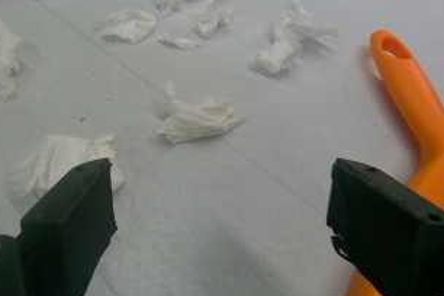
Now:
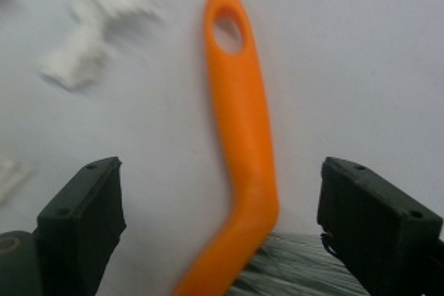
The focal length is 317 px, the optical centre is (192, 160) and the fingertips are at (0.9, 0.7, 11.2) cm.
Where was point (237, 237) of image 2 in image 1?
[442, 174]
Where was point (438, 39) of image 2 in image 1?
out of view
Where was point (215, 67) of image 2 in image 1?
[387, 69]
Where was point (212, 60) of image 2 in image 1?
[384, 65]
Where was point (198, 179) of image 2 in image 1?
[382, 143]
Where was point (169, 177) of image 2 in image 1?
[357, 139]
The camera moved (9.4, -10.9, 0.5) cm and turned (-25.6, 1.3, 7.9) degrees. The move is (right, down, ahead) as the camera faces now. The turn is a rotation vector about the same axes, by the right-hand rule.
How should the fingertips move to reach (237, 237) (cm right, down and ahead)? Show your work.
In image 1: (442, 174)
Lens distortion: small
Corrected for the turn = (442, 174) rotated by (25.6, -1.3, -7.9) degrees = (447, -13)
Parallax in y = -13 - 237 = -250 px
Pixels from centre = -13 - 160 = -173 px
Depth = (focal length * move down - pixels from centre * move ahead) / parallax = (317 * (-10.9) - (-173) * 0.5) / (-250) = (-3455.3 - (-86.5)) / (-250) = -3368.8 / (-250) = 13.5 cm
Right of the camera = (x - centre x) * depth / focal length = (237 - 192) * 13.5 / 317 = 1.9 cm
Down from the camera = (y - centre y) * depth / focal length = (237 - 160) * 13.5 / 317 = 3.3 cm
Offset = (right, down, depth) - fingertips = (1.9, 3.3, 13.5) - (0.9, 0.7, 11.2) = (1.0, 2.6, 2.3) cm
Between the fingers? no
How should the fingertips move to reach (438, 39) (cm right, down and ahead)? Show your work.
In image 1: out of view, so can't triangulate
Estimated depth: about 16.3 cm
Right of the camera: about 12.8 cm
Down from the camera: about -6.3 cm
Offset = (right, down, depth) - fingertips = (12.8, -6.3, 16.3) - (0.9, 0.7, 11.2) = (11.9, -7.0, 5.1) cm
Between the fingers? no
